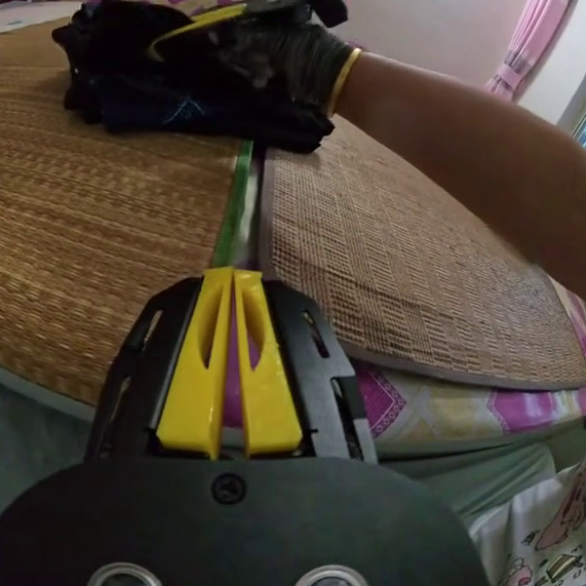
**Question:** How far away does pixel (383, 301) sit from the point where this was shot in inches? Round it.
**Answer:** ~11 inches.

**Question:** Is pixel (27, 299) nearer to the camera than pixel (479, 372), or the other way round?
**Answer:** Pixel (27, 299).

**Question:** Guess how far pixel (401, 233) is from the lens. Give it in inches. Round it.
**Answer:** ~16 inches.

**Question:** What depth does the camera see pixel (474, 316) at in inches? Round it.
**Answer:** ~14 inches.

**Question:** Need to know the nearer one: pixel (475, 303) or pixel (397, 416).
**Answer:** Pixel (397, 416).

**Question:** How far is it from pixel (479, 372) over to pixel (397, 416) in inches? Round it.
**Answer:** ~6 inches.

